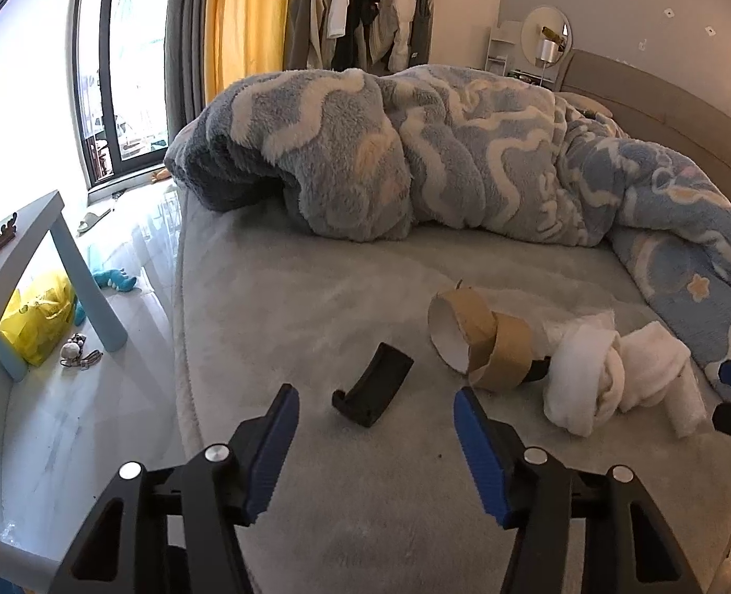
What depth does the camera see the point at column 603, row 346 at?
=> About 5.0 in.
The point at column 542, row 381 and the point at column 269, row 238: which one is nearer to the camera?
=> Looks like the point at column 542, row 381.
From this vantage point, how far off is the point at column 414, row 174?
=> About 10.8 in.
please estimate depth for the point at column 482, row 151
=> It's roughly 11.1 in from the lens.
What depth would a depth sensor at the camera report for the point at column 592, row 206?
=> Maybe 13.6 in.
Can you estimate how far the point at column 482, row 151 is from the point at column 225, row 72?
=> About 66.3 in.
